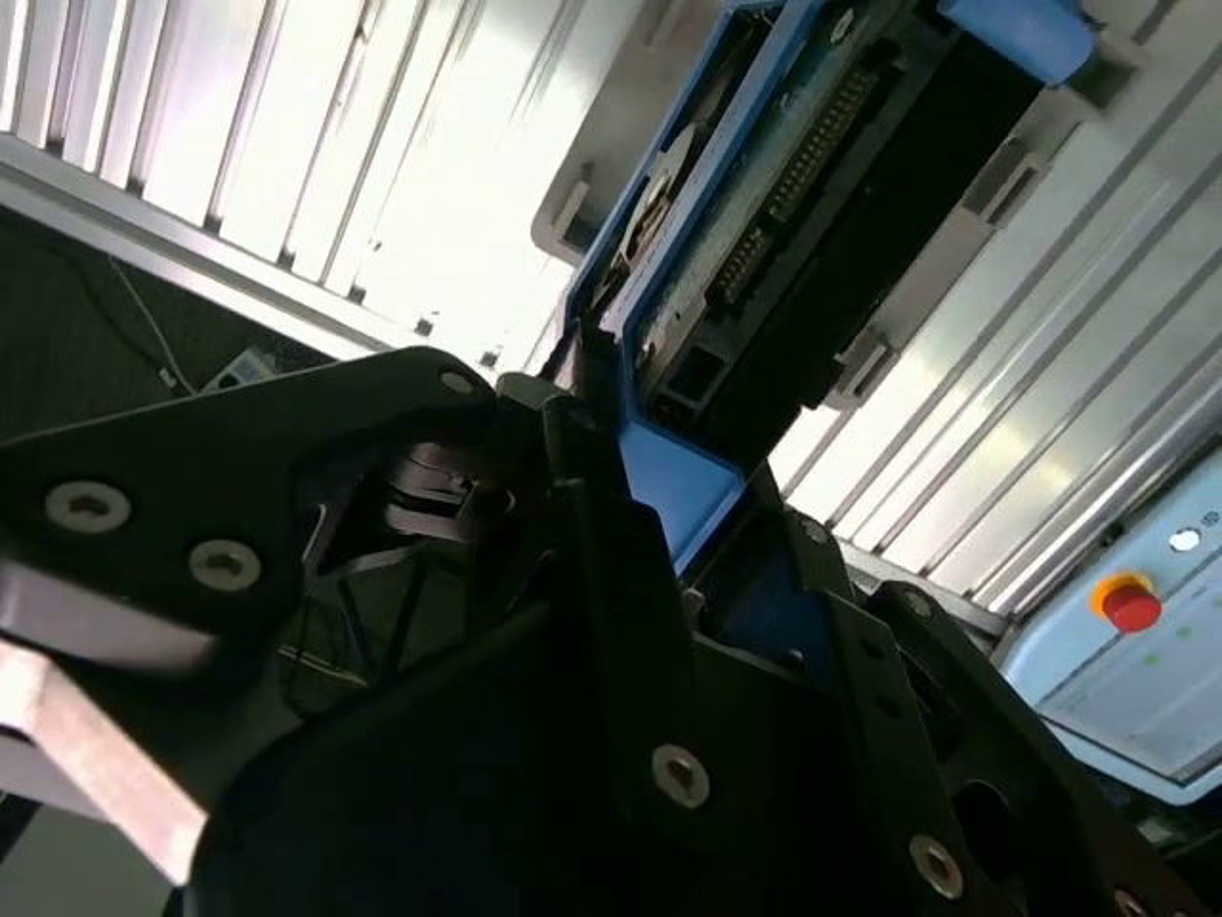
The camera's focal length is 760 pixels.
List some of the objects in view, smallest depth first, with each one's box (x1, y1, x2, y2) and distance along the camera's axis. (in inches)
red emergency stop button: [1090, 573, 1163, 634], 17.9 in
blue control panel: [1002, 453, 1222, 804], 20.7 in

